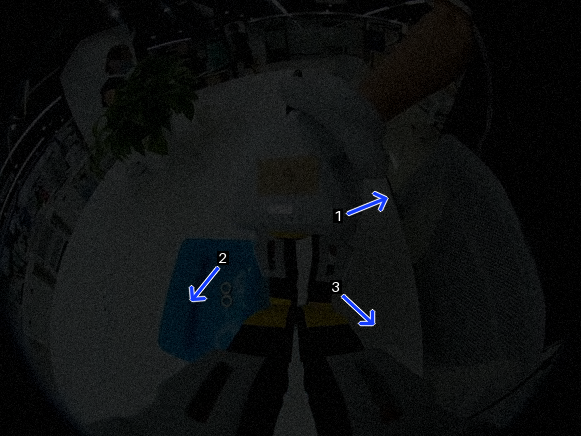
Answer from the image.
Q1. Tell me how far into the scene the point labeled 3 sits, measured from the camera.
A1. around 20.6 cm

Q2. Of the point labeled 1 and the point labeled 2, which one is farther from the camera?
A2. the point labeled 1

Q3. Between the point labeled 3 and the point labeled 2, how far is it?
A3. around 25.6 cm

